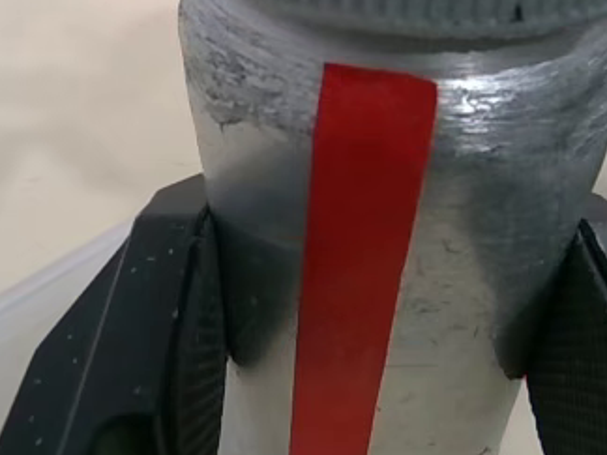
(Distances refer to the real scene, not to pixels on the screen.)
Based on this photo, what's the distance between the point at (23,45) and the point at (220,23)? 43.5 cm
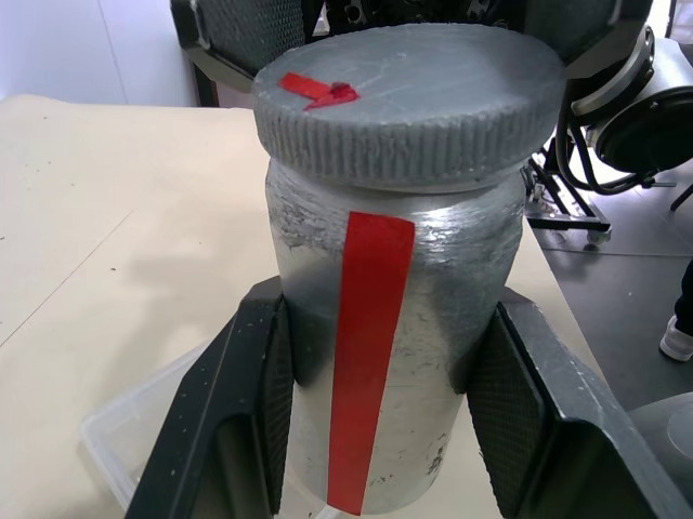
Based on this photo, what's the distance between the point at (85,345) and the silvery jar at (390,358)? 31.3 cm
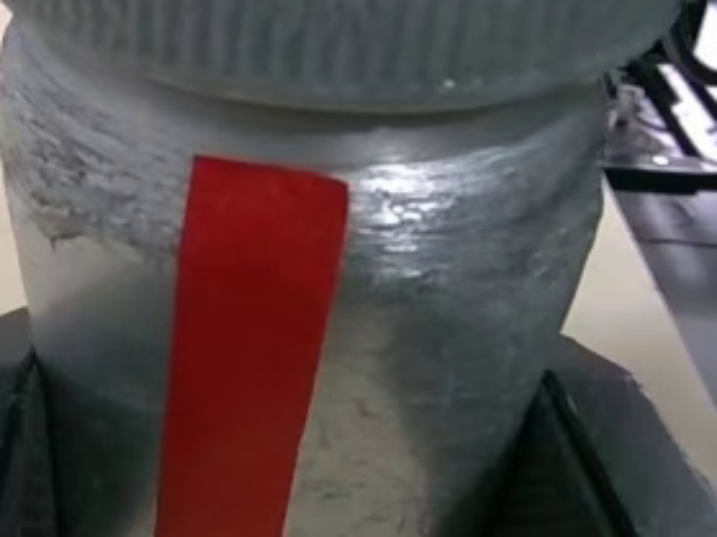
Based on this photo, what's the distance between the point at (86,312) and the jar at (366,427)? 2.0 cm
